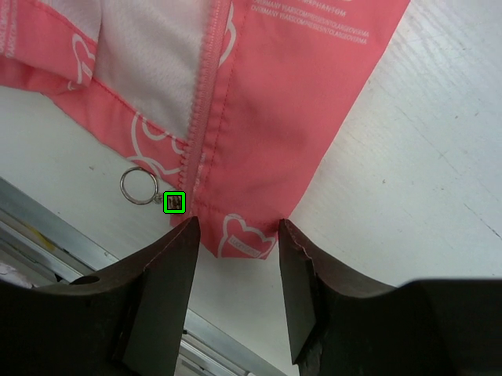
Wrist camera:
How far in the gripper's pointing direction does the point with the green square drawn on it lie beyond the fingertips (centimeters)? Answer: 2.0
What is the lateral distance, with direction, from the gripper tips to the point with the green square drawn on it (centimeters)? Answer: left: 3.6
